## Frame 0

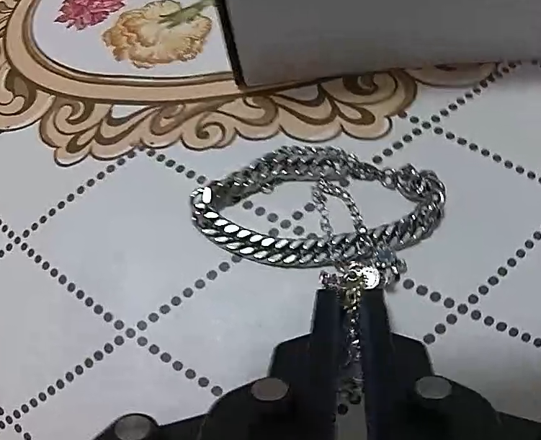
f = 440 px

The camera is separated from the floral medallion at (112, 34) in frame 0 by nineteen centimetres.
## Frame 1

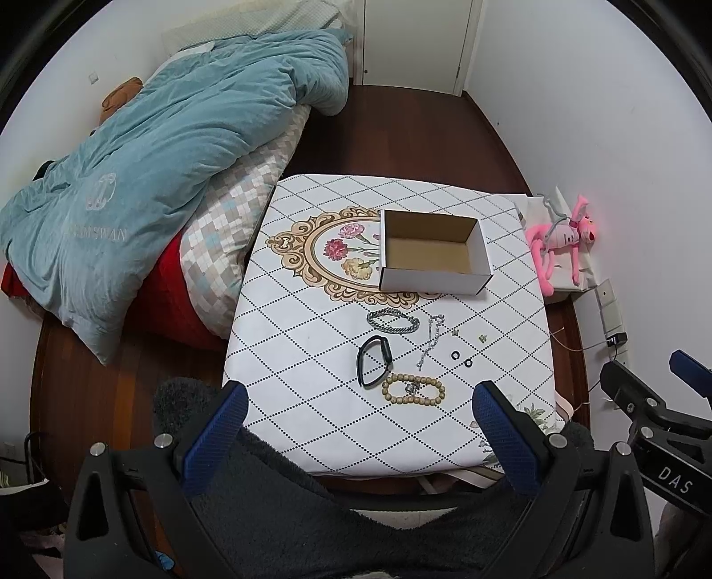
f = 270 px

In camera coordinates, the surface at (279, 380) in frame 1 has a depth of thirty-nine centimetres.
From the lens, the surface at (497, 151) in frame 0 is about fifteen centimetres away.
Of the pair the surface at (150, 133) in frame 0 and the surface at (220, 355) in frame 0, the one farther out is the surface at (150, 133) in frame 0.
